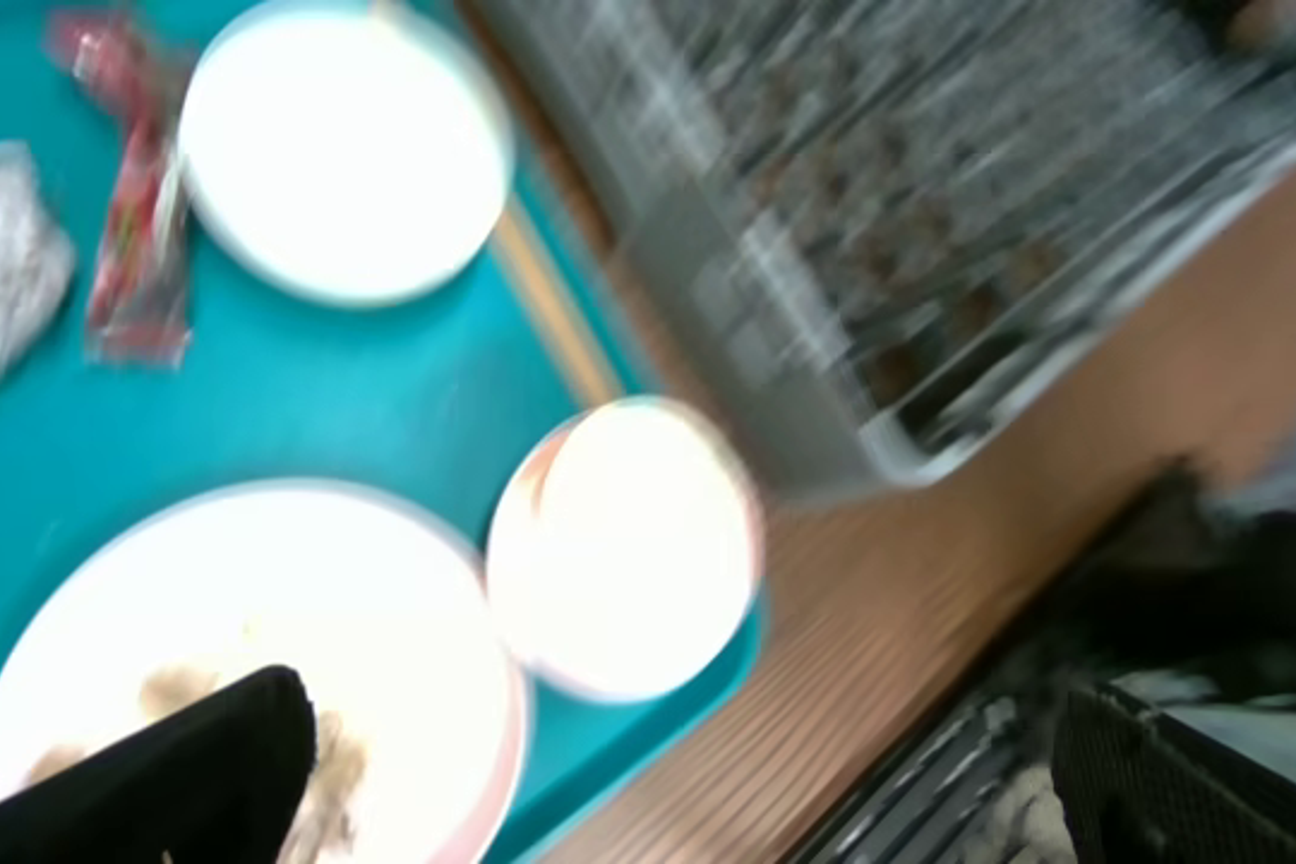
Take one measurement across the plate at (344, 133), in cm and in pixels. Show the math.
Real size ≈ 12.3 cm
Opposite edges: (178, 153), (512, 153)
Size in the image = 512 - 178 = 334 px
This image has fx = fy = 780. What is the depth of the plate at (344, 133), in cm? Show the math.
Depth = focal length * real size / size in the image = 780 * 12.3 / 334 = 28.7 cm
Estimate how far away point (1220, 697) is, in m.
0.374
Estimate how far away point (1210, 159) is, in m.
0.529
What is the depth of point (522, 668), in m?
0.341
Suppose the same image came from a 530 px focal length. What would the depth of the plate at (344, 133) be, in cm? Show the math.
Depth = focal length * real size / size in the image = 530 * 12.3 / 334 = 19.5 cm
